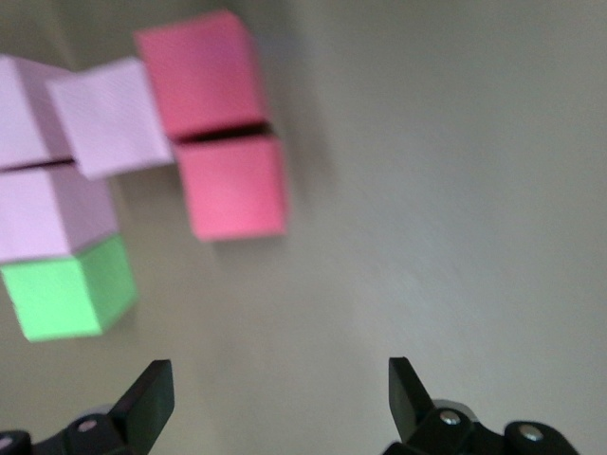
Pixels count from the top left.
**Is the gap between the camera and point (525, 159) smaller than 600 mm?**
yes

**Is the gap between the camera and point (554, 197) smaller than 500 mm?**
yes

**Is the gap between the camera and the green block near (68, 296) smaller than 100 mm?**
no

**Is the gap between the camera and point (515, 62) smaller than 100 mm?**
no

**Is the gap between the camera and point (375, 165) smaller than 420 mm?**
yes

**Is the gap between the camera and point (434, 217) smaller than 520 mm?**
yes

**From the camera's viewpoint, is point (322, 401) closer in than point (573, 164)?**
no

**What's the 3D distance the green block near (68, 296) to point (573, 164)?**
391 mm

